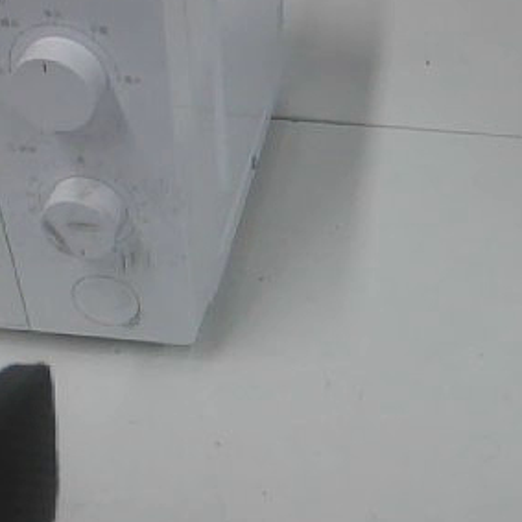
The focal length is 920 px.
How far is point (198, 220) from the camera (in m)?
0.470
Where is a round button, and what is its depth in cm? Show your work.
Position in the image: (106, 301)
Edge pixels: (74, 301), (139, 301)
Span in the image = 139 - 74 = 65 px
Actual span ≈ 3.5 cm
Depth = focal length · actual span / span in the image = 920 · 3.5 / 65 = 49.5 cm
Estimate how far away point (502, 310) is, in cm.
54.9
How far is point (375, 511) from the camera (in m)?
0.440
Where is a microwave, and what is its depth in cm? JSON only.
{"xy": [8, 6], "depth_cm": 38.2}
